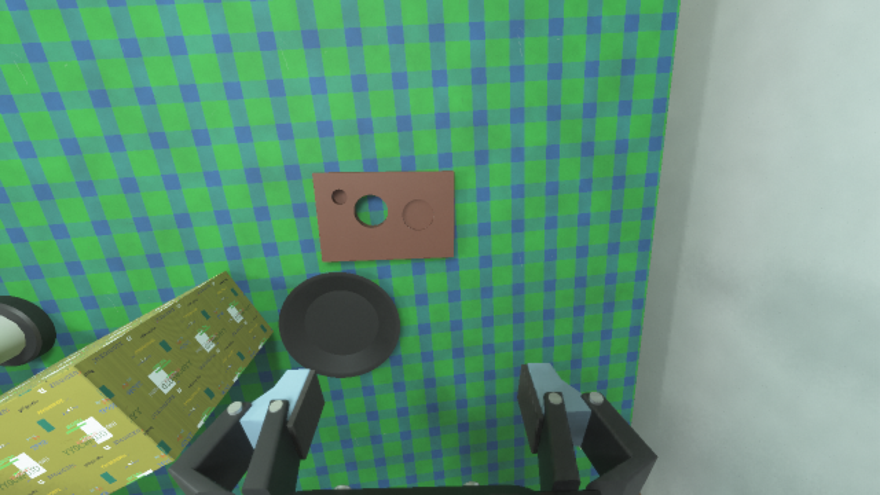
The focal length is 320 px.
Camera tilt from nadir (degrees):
17
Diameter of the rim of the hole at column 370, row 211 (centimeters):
4
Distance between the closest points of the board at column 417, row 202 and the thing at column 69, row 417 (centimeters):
12
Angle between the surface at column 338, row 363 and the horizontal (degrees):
21
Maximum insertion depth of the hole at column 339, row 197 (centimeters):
1
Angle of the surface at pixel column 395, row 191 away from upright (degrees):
90
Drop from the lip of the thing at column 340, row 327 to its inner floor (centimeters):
1
